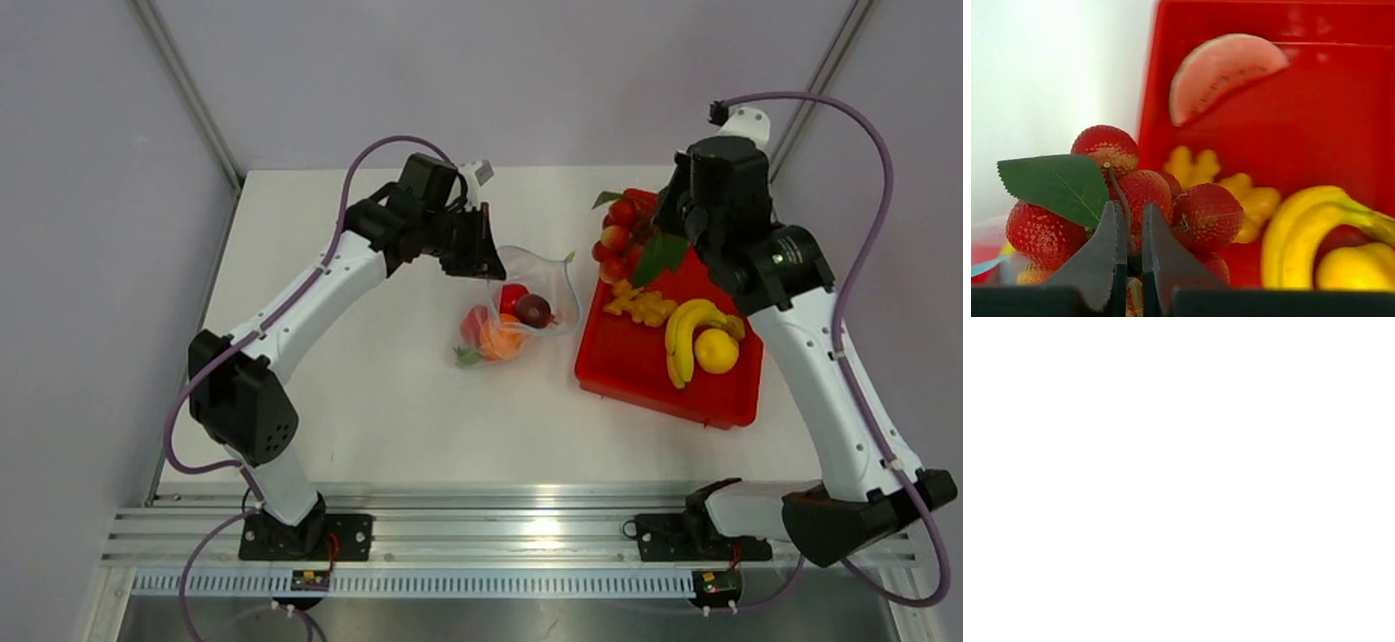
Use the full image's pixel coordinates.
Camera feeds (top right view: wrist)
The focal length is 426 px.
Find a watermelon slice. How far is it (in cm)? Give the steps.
Position in the image: (1223, 72)
Opposite edges: (1169, 97), (1270, 41)
Size in the image = sqrt((1270 - 1169)^2 + (97 - 41)^2) = 115 px
Physical size: about 13.2 cm
Depth = focal length * physical size / size in the image = 426 * 13.2 / 115 = 48.9 cm
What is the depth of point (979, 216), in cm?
53.3
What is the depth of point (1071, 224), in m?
0.17
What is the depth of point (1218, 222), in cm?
19.1
